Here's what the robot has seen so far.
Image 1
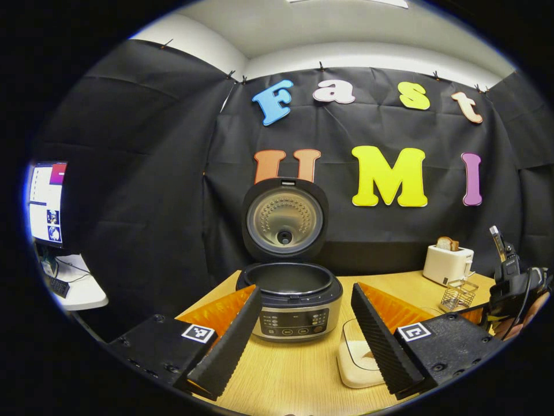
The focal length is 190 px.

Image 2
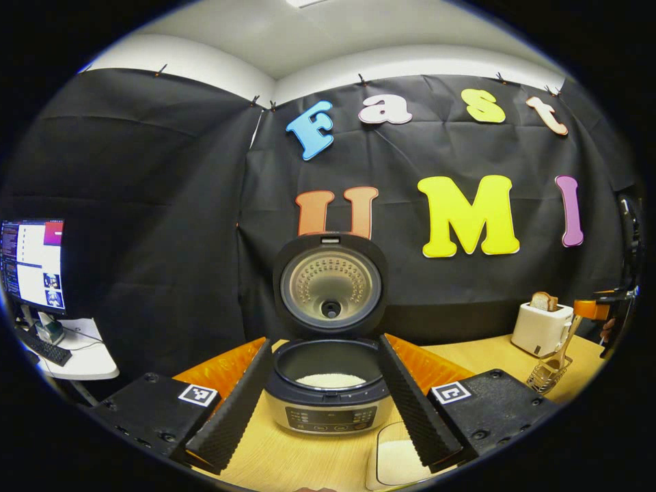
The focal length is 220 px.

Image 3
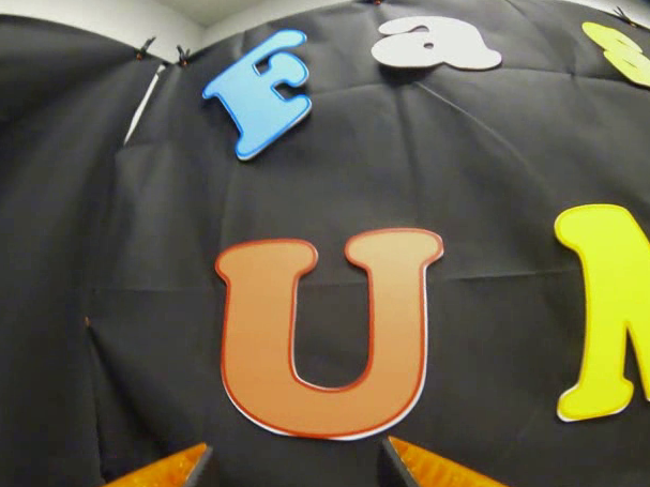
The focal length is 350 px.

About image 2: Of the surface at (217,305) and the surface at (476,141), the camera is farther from the surface at (217,305).
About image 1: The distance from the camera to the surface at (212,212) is 86 cm.
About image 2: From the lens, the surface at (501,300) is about 50 cm away.
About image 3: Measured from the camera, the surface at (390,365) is 34 cm away.
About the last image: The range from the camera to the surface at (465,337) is 33 cm.
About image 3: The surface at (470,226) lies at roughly 37 cm from the camera.
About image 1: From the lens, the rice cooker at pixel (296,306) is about 24 cm away.
